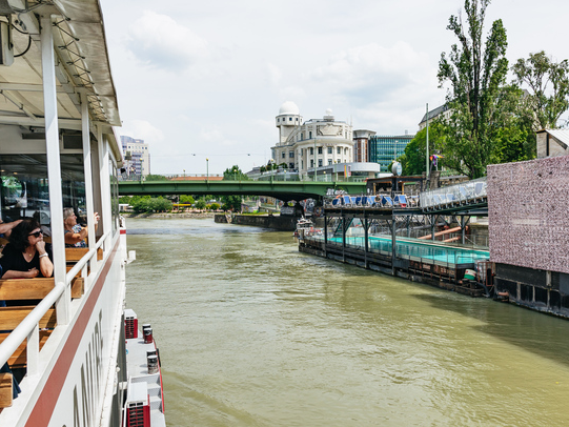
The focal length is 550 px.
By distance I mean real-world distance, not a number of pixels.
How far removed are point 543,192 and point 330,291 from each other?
30.9 ft

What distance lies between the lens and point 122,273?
11770 mm

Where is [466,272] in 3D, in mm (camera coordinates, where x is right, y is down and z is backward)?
(7225, 2360, -21526)

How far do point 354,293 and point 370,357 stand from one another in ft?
29.0

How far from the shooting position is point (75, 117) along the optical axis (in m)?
6.82

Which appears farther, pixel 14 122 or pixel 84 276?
pixel 14 122

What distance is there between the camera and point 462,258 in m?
22.3

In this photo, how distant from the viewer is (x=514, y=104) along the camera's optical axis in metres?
35.5

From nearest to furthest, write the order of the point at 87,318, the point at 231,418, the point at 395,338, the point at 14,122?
the point at 87,318 → the point at 14,122 → the point at 231,418 → the point at 395,338

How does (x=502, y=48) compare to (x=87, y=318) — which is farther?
(x=502, y=48)

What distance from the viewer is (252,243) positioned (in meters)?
47.6

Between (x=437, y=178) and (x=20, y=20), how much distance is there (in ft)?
168

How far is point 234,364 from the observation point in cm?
1347

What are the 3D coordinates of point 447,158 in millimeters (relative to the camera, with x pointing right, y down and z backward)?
(11221, -3801, -37448)

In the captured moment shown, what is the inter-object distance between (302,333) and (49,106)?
13.5 meters

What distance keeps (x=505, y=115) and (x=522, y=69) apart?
7.29 metres

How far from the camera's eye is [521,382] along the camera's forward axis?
37.7ft

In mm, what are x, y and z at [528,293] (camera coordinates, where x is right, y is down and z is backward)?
(8218, 2711, -18119)

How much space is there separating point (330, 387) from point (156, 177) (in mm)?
41289

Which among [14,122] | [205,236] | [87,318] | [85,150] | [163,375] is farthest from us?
[205,236]

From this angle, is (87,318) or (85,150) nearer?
(87,318)

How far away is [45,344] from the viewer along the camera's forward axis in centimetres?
285

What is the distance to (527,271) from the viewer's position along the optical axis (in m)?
18.2
